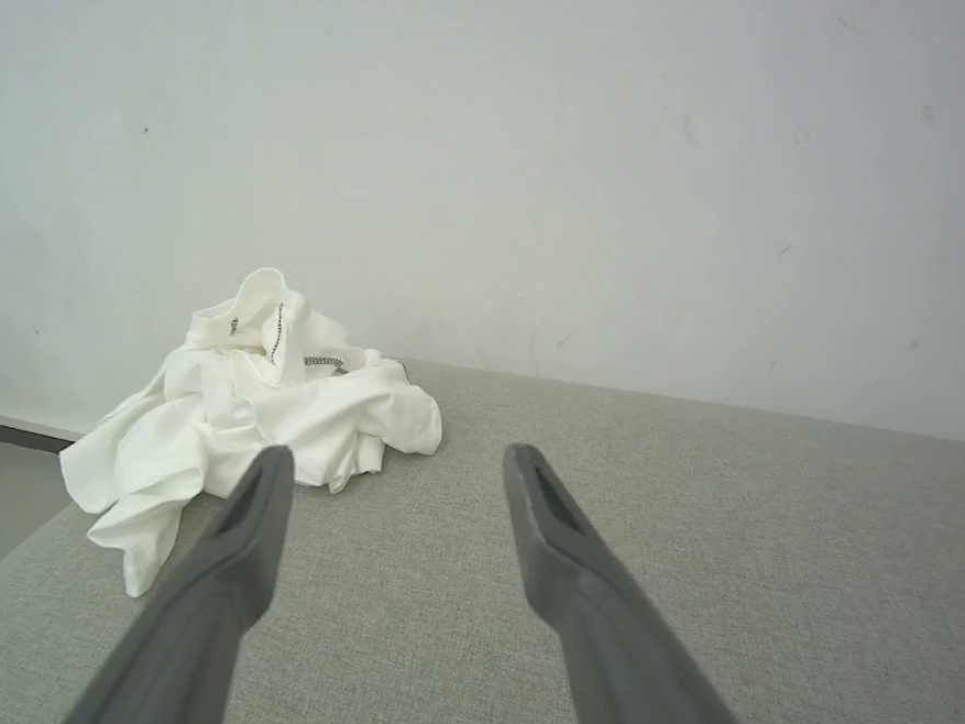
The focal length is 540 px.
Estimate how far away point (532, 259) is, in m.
0.618
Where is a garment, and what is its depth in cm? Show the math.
Location: (267, 383)
Opposite edges: (70, 495), (371, 349)
Size in pixels = √((371 - 70)² + (495 - 349)²) = 335 px
Physical size ≈ 23.8 cm
Distance = focal length · physical size / size in pixels = 540 · 23.8 / 335 = 38.4 cm
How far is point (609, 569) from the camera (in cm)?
7.2
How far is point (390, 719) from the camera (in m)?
0.229
